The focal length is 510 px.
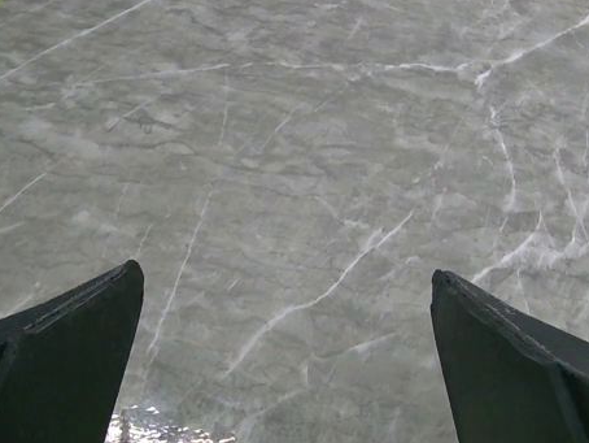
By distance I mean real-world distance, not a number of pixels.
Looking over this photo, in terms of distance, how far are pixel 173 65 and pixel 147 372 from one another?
192 mm

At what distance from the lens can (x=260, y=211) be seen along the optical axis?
0.871 feet

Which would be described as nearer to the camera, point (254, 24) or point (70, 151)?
point (70, 151)

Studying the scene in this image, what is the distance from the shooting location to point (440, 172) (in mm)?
294

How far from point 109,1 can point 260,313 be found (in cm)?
24.8

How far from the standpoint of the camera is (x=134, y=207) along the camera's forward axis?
0.847ft

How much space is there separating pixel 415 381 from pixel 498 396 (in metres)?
0.13

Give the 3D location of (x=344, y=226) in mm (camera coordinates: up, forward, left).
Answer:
(-3, 265, -26)

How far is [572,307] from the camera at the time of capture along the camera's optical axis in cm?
25.3

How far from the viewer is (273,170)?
0.921 feet

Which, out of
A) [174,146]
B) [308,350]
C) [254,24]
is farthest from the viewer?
[254,24]

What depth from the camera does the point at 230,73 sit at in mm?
320

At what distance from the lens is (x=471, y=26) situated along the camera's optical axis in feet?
1.24

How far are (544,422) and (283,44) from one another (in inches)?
12.04

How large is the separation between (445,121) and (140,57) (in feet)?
0.64

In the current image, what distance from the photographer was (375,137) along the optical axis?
0.996ft

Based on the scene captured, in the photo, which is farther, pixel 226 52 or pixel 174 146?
pixel 226 52

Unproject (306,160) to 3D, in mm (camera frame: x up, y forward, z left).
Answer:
(34, 288, -7)

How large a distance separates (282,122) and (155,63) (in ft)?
0.30

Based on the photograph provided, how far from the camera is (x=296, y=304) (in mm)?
239

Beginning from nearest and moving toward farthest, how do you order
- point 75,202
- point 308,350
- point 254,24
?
point 308,350, point 75,202, point 254,24

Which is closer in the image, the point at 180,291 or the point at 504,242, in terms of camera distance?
the point at 180,291

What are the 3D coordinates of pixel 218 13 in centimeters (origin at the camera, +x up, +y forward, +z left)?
(14.4, 35.2, 5.3)
